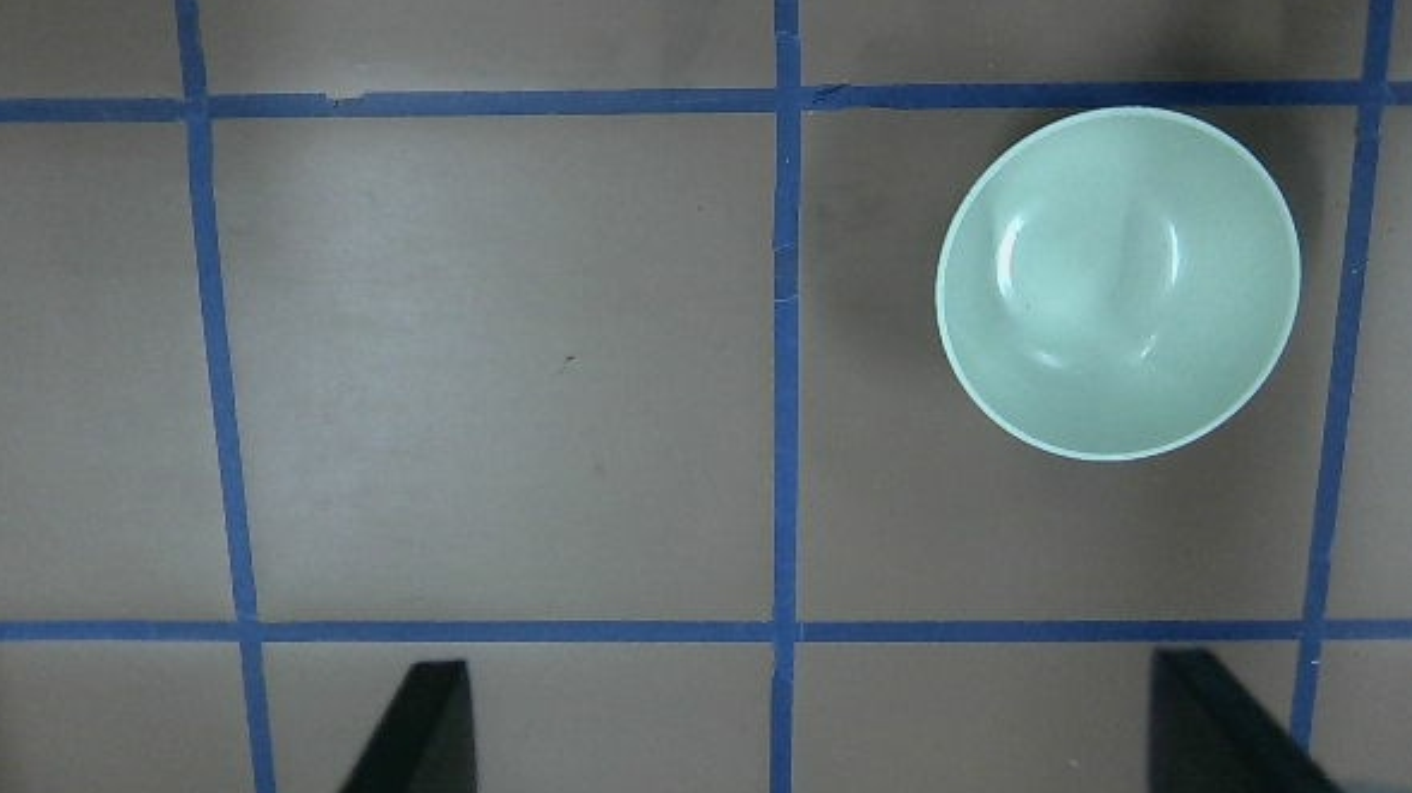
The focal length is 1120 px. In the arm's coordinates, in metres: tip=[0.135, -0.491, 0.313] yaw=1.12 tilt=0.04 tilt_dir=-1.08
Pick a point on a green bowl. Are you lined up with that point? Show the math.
Green bowl: pixel (1118, 276)
Where the gripper would land: (767, 310)
Gap right in the image ~ 0.145 m
Gap up in the image ~ 0.013 m
Image right, in the arm's axes = (cos(yaw), sin(yaw)) = (cos(1.12), sin(1.12)) = (0.436, 0.900)
Image up, in the arm's axes = (-sin(yaw), cos(yaw)) = (-0.900, 0.436)
Move = gap right * image right + gap up * image up = 0.145 * (0.436, 0.900) + 0.013 * (-0.900, 0.436) = (0.052, 0.136) m
Goal = tip + move = (0.135, -0.491) + (0.052, 0.136) = (0.187, -0.355) m
Length of the move = sqrt(0.052**2 + 0.136**2) = 0.146 m
Lined up (within 0.02 m)? 0.146 >= 0.02, so no
